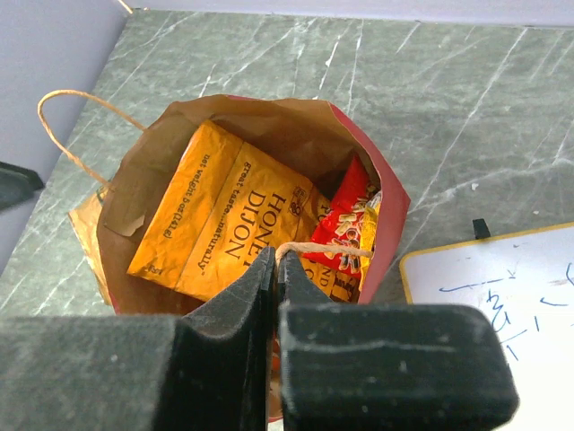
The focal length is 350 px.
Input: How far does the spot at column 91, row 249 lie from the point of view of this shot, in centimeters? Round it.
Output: Depth: 32 cm.
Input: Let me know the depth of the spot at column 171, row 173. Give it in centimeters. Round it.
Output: It's about 40 cm away.
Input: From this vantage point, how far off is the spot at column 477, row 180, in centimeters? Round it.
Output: 46 cm or so.
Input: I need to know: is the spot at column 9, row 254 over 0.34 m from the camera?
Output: Yes.
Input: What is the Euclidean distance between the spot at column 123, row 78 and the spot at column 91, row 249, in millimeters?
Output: 538 mm or so.
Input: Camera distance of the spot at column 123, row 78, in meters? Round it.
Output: Around 0.73 m.
